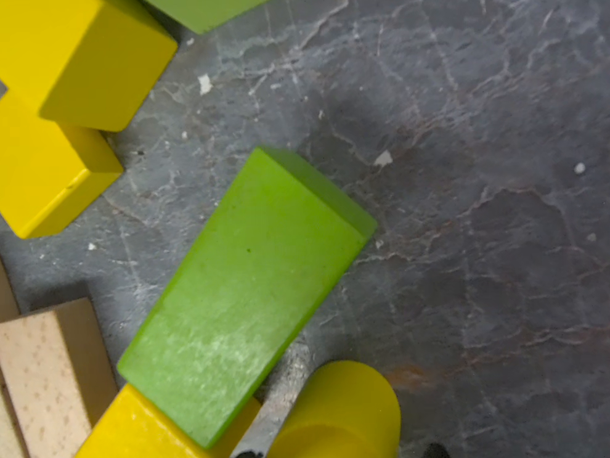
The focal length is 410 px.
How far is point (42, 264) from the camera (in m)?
0.13
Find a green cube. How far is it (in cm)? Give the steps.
Pixel: (281, 240)
Endpoints: (187, 254), (295, 336)
Span in the image = √((295 − 187)² + (336 − 254)²) = 136 px
True span ≈ 2.9 cm
Depth = focal length × true span / span in the image = 410 × 2.9 / 136 = 8.7 cm
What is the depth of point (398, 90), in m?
0.11
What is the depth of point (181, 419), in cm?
9.7
